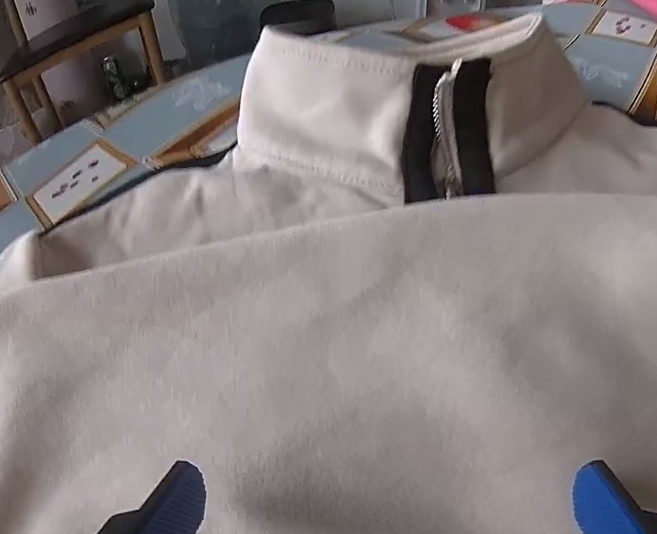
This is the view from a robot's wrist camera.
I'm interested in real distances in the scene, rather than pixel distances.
Euclidean distance the spot at (419, 151) to the spot at (656, 151)	5 in
Euclidean distance the spot at (192, 93) to the spot at (150, 7)	32 in
Euclidean distance the spot at (372, 528) to the spot at (29, 293)	6 in
the spot at (419, 151) depth from viewpoint	7 in
the spot at (192, 93) camera distance	12 in
the spot at (29, 293) distance from lens	6 in
the spot at (656, 151) depth value	8 in
the spot at (267, 93) behind the spot at (372, 528) (depth)	3 in
